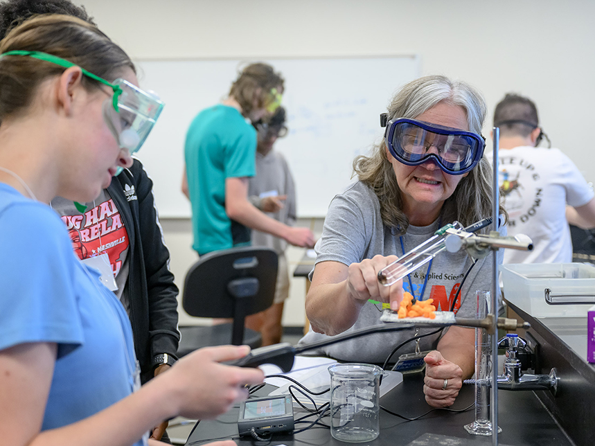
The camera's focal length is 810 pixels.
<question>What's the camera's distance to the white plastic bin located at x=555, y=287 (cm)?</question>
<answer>About 134.6 centimetres.</answer>
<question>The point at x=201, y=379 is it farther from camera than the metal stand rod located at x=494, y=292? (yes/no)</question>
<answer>No.</answer>
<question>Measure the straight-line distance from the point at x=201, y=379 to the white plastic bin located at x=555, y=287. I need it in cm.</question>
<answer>About 71.3 centimetres.</answer>
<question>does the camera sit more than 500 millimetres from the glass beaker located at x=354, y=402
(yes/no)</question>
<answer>Yes.</answer>
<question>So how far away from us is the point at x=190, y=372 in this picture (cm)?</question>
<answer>About 87.1 centimetres.</answer>
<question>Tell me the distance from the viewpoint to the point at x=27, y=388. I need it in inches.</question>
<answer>About 32.3 inches.</answer>
